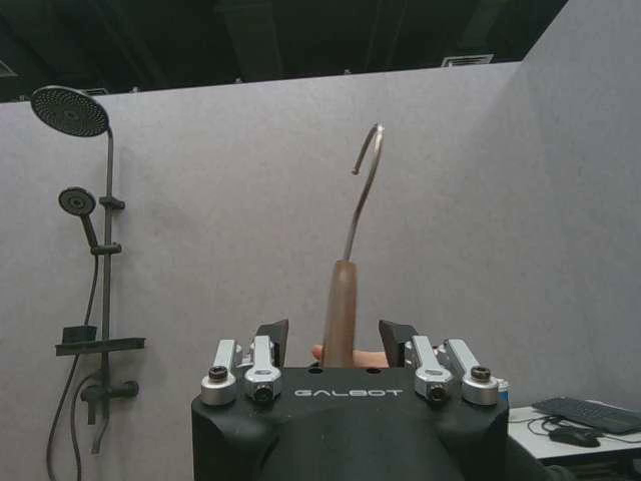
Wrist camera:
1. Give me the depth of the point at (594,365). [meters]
1.474
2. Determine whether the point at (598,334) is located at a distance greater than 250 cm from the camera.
no
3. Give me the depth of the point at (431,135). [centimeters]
167.9
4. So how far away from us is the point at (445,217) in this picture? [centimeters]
159.7
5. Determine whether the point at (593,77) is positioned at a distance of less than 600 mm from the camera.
no
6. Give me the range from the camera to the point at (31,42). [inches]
135.7
